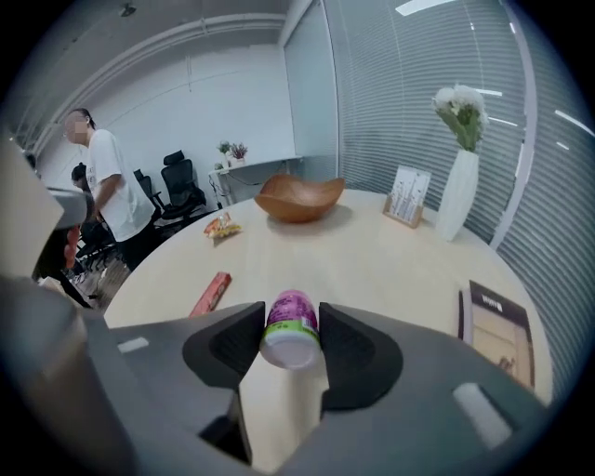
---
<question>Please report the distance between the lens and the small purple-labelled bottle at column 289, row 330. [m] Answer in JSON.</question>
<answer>{"result_m": 0.084}</answer>
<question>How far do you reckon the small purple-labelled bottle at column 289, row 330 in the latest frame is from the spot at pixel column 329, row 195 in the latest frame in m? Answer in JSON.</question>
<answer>{"result_m": 0.373}</answer>
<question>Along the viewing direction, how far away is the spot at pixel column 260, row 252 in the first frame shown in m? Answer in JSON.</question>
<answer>{"result_m": 0.280}</answer>
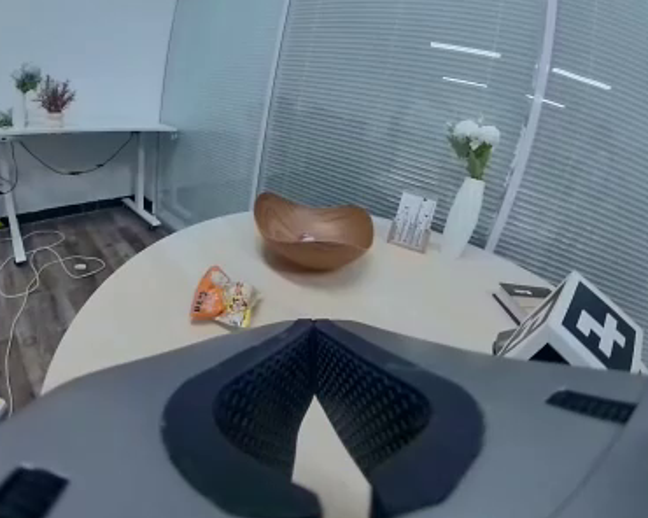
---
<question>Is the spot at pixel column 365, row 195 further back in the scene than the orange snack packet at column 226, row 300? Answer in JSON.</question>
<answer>{"result": true}</answer>
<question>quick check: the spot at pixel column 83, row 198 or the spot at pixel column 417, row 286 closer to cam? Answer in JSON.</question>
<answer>{"result": "spot at pixel column 417, row 286"}</answer>
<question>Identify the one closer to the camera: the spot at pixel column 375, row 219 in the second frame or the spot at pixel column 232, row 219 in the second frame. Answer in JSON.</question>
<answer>{"result": "spot at pixel column 232, row 219 in the second frame"}</answer>
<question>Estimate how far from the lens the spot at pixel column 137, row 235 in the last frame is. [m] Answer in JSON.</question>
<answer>{"result_m": 1.626}</answer>
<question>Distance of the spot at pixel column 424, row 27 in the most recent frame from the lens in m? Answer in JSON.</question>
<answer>{"result_m": 0.688}</answer>
